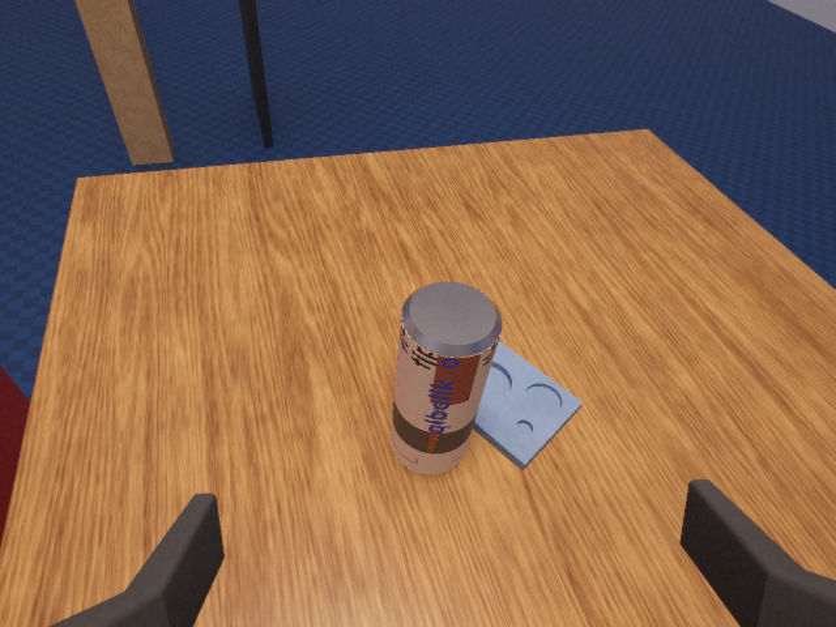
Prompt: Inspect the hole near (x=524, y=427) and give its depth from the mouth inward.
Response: 0.4 centimetres

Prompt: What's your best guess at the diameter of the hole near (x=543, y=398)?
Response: 2.8 centimetres

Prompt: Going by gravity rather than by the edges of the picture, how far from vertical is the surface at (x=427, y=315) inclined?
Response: 90°

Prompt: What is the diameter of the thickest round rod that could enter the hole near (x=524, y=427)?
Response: 1.2 centimetres

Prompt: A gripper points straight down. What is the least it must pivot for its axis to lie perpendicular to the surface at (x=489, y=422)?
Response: 1°

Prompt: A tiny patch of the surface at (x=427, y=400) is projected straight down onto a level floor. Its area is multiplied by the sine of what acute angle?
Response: 0°

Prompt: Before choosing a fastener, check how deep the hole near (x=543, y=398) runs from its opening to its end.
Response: 0.4 centimetres

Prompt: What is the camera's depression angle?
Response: 47°

